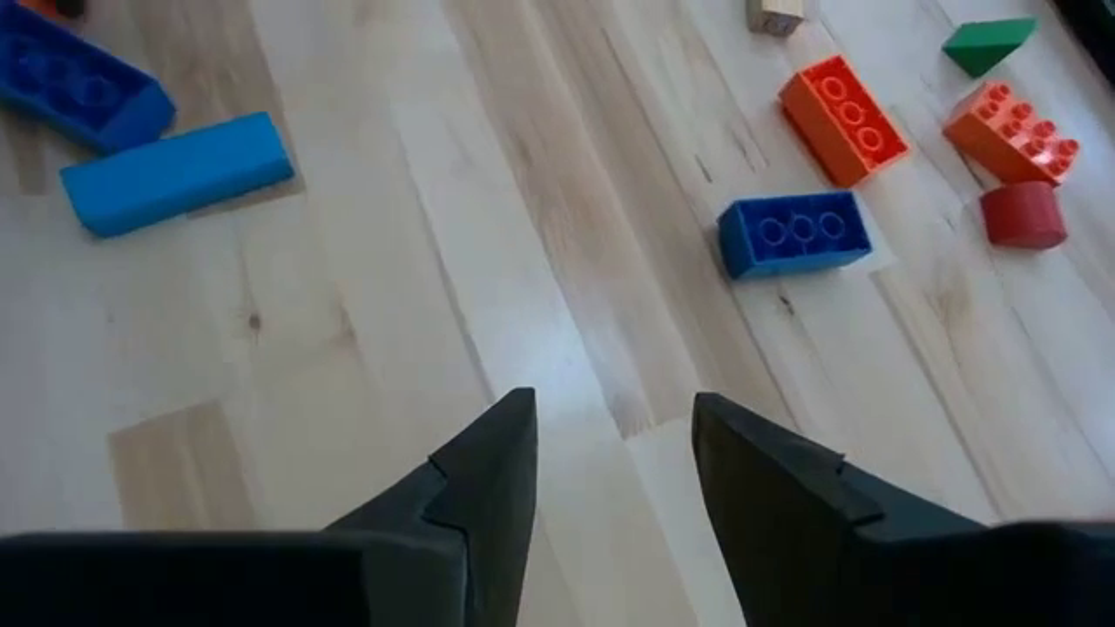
A gripper closing on the small orange block at (845, 129) needs an opening of about 3.9 centimeters.
Measured end to end, the small orange block at (845, 129) is approximately 6.4 centimeters.
In the real scene, the small red plastic cube at (1023, 220) and the small orange block at (845, 129) are separated by 11.0 centimeters, point to point.
The breadth of the blue block at (176, 175) is about 2.7 centimeters.
